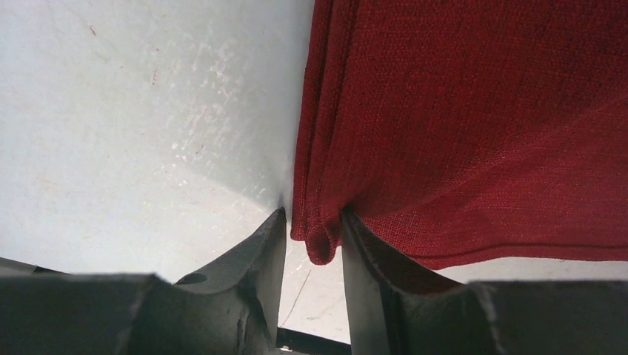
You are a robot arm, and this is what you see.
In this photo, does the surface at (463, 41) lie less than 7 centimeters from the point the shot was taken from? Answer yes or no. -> No
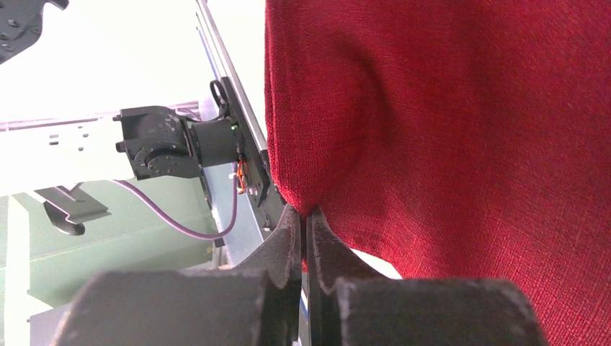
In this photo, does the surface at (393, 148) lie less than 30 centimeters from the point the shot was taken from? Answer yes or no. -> Yes
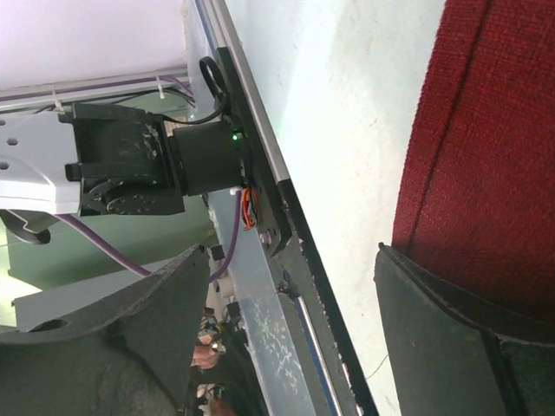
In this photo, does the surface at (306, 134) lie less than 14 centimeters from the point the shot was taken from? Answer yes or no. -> No
